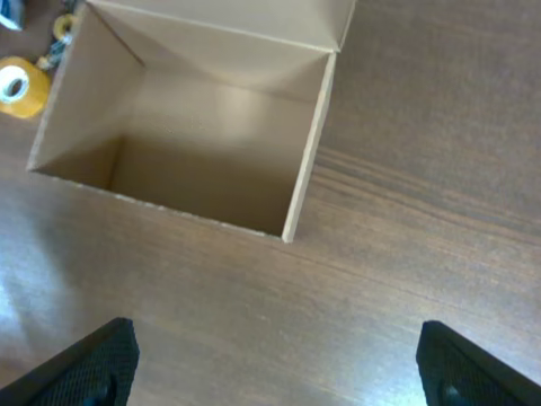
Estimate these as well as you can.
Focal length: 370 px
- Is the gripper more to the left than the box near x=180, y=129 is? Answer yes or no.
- no
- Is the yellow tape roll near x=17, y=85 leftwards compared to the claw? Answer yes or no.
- yes
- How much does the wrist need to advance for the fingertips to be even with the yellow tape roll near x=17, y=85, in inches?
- 12.3 inches
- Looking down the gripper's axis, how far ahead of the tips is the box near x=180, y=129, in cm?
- 28.2 centimetres
